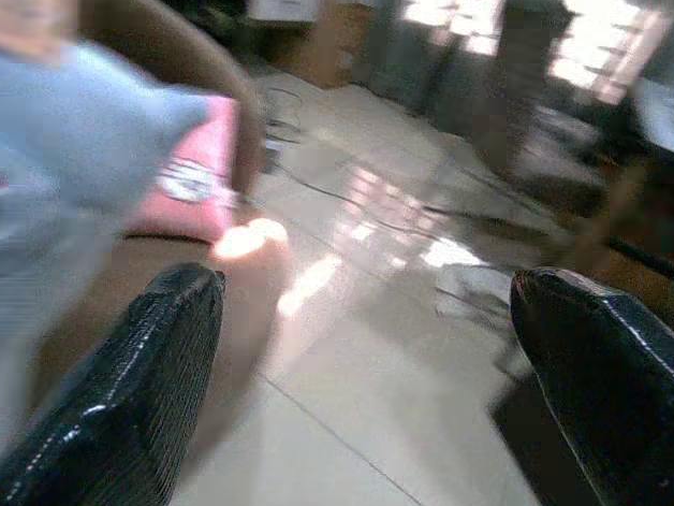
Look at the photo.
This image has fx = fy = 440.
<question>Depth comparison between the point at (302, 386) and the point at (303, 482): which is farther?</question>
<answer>The point at (302, 386)</answer>
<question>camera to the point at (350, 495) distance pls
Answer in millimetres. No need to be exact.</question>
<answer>804 mm</answer>
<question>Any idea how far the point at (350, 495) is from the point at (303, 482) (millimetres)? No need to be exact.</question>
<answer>89 mm</answer>
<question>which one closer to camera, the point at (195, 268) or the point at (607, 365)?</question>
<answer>The point at (607, 365)</answer>
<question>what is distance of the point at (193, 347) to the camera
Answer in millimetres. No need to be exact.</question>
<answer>82 mm</answer>
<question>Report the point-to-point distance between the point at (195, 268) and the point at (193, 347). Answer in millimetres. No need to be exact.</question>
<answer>18 mm</answer>
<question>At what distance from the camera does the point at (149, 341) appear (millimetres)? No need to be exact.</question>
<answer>66 mm</answer>
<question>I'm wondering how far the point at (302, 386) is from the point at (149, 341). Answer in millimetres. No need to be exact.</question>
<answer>926 mm</answer>
